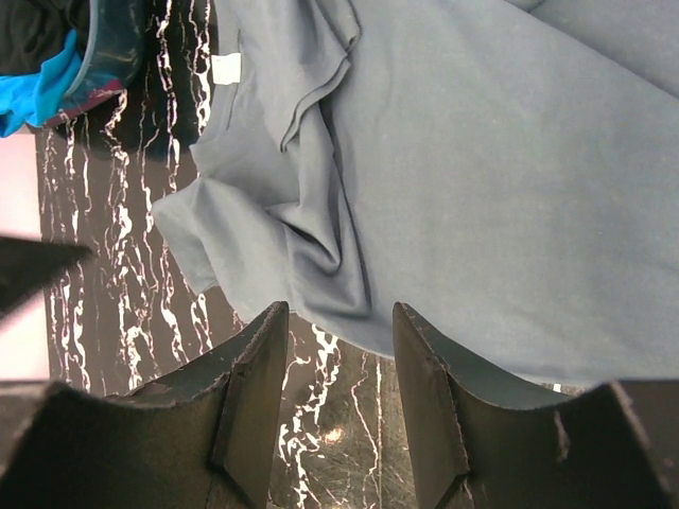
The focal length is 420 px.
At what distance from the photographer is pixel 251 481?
0.094 meters

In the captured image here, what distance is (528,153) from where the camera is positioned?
0.868ft

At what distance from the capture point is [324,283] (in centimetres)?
32.4

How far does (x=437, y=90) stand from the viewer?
295mm

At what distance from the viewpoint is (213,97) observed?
0.418 meters

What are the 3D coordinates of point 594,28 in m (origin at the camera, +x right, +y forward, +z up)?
(0.148, 0.242, 0.136)

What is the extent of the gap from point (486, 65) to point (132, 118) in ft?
1.364

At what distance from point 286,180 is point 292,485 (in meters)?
0.283

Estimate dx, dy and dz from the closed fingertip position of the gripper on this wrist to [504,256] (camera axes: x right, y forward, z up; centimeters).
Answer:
(10.9, 12.7, 2.1)

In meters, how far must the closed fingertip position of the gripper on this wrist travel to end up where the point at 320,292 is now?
0.169

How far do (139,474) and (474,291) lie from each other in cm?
26.4

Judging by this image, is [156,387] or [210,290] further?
[210,290]

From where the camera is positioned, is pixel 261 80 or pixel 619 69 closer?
pixel 619 69

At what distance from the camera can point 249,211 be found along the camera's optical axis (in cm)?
33.0

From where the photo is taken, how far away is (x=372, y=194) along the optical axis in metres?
0.326

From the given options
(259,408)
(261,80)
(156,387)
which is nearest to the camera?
(156,387)

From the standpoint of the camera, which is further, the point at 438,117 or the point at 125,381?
the point at 125,381

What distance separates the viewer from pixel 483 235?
28.2cm

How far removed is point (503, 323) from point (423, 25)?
218 mm

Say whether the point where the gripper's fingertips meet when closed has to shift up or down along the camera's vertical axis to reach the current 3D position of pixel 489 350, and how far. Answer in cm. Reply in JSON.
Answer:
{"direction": "down", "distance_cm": 4.3}

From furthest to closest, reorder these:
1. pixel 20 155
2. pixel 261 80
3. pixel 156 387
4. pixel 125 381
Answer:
pixel 20 155
pixel 125 381
pixel 261 80
pixel 156 387

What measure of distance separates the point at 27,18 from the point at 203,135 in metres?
0.214

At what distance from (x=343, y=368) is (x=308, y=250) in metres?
0.105

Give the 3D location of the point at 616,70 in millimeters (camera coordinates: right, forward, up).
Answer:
(158, 237, 109)

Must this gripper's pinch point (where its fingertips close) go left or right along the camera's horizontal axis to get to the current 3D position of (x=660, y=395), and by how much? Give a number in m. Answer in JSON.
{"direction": "right", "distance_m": 0.028}

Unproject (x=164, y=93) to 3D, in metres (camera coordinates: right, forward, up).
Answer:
(-0.200, 0.460, 0.185)

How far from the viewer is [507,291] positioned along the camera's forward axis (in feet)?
0.904
